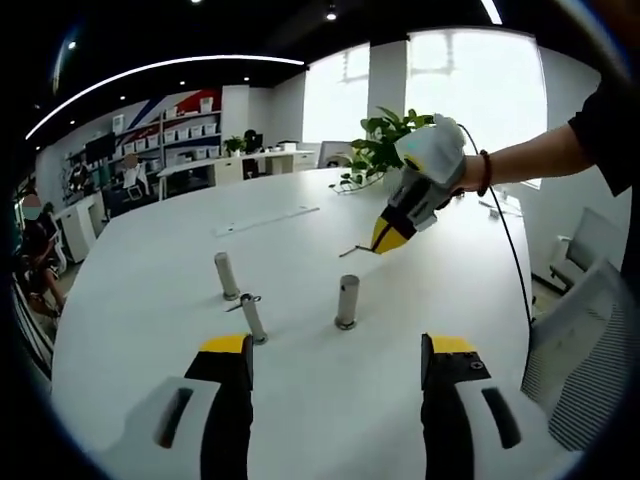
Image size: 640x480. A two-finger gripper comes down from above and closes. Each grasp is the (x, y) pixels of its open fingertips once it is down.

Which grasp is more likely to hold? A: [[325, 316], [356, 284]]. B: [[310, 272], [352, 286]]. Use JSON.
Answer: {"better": "A", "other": "misses"}

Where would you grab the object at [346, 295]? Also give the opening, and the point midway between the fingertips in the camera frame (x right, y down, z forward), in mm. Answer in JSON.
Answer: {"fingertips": [[327, 303], [366, 299]], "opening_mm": 44, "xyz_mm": [16, 63, 223]}

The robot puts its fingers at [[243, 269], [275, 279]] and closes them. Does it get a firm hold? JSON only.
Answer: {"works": false, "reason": "misses"}

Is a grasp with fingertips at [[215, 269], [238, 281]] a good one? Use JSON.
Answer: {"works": true}

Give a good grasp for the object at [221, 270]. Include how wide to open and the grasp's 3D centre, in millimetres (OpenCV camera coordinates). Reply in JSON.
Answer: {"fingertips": [[212, 279], [240, 271]], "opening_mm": 41, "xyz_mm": [-138, 43, 251]}

